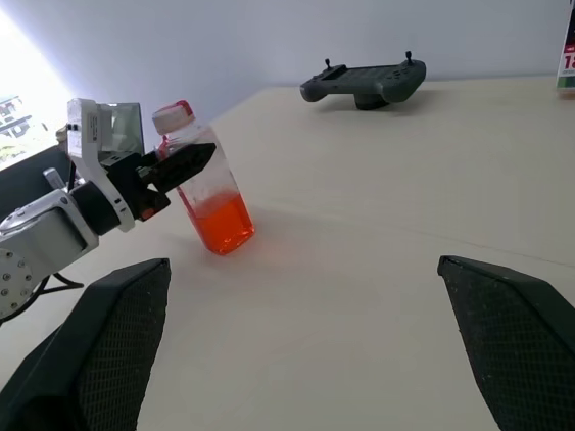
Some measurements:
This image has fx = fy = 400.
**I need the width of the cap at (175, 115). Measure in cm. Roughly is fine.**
2 centimeters

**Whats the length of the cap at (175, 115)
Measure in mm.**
37 millimeters

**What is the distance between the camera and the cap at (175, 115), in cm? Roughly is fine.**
37 centimeters

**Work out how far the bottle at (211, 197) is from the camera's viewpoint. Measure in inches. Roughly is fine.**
16 inches

